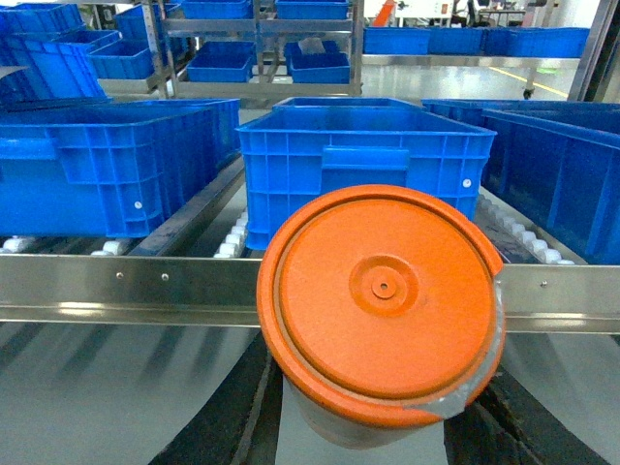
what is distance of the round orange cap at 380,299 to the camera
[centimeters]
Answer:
6.6
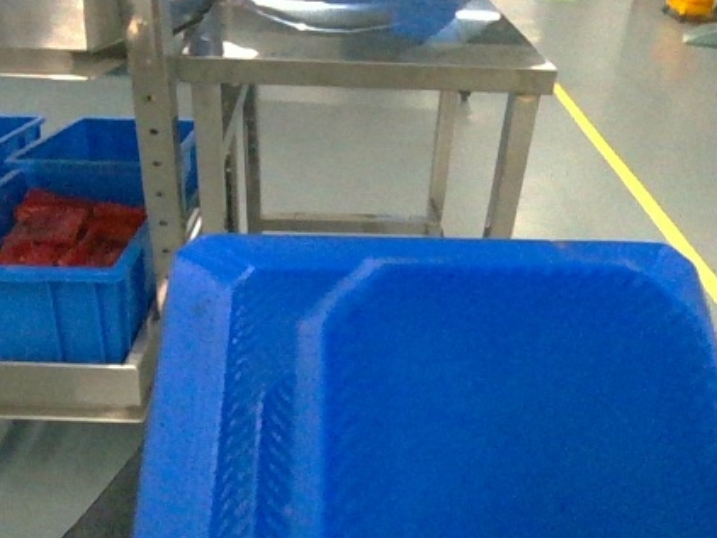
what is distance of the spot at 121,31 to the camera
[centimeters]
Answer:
84.5
